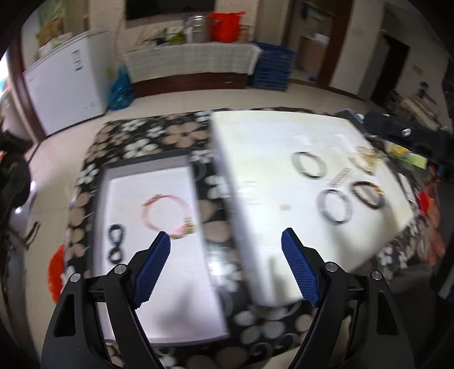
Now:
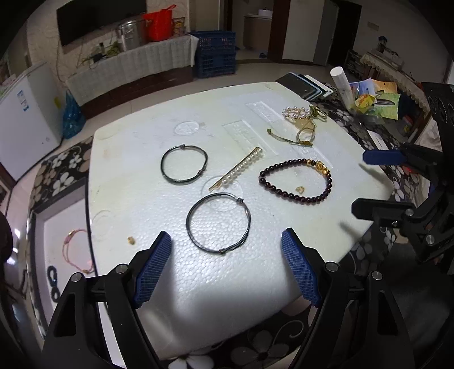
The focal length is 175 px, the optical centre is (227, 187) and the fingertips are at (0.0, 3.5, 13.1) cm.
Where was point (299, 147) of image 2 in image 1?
[367, 174]
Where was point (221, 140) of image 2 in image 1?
[327, 156]
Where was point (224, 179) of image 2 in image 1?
[335, 182]
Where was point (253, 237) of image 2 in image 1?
[352, 219]
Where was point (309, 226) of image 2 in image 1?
[373, 220]
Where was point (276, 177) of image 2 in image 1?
[358, 188]
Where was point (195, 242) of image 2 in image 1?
[329, 215]
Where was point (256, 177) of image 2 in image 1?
[349, 186]
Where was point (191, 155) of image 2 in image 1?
[314, 161]
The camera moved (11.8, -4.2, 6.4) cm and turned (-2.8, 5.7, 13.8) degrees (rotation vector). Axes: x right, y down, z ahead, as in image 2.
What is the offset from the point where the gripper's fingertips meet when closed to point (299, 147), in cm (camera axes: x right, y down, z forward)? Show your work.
Match in image 1: (367, 174)
Lens distortion: too large to triangulate
Depth ≈ 17.8 cm
Right of the camera ≈ 8.0 cm
Down from the camera ≈ -4.5 cm
From the fingertips = (right, down, depth) − fingertips = (8.0, -4.5, 17.8) − (0.0, 3.5, 13.1) = (8.0, -8.0, 4.7) cm
Would closing now pinch that exact spot? no
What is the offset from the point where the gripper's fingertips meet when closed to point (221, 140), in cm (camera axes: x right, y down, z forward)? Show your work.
Match in image 1: (327, 156)
Lens distortion: too large to triangulate
Depth ≈ 17.8 cm
Right of the camera ≈ -0.6 cm
Down from the camera ≈ -5.0 cm
From the fingertips = (right, down, depth) − fingertips = (-0.6, -5.0, 17.8) − (0.0, 3.5, 13.1) = (-0.6, -8.5, 4.7) cm
Would closing now pinch that exact spot? no
